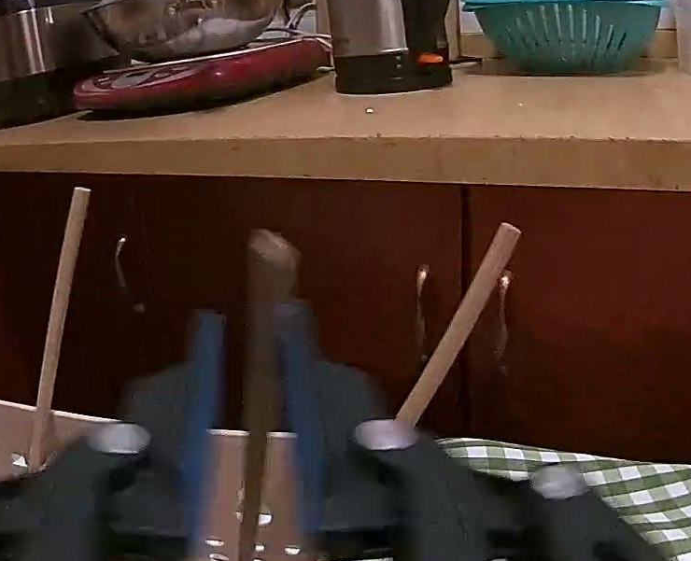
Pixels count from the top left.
**Question:** Report the depth value at the spot at 535,519. Measure in centimetres.
**Answer:** Roughly 6.9 cm

**Question:** Report the depth value at the spot at 486,267. Measure in centimetres.
**Answer:** Roughly 16.8 cm

**Question:** Report the depth value at the spot at 485,465. Measure in centimetres.
**Answer:** Roughly 39.7 cm

**Question:** Report the depth value at the spot at 239,54. Measure in centimetres.
**Answer:** Roughly 70.6 cm

**Question:** Report the depth value at the spot at 87,371. Measure in centimetres.
**Answer:** Roughly 79.9 cm

**Question:** Report the depth value at the spot at 527,156. Measure in centimetres.
**Answer:** Roughly 40.7 cm

**Question:** Find the real distance, not the image one, between the spot at 87,371 and the spot at 535,519. Measure in centimetres.
**Answer:** Roughly 84.4 cm

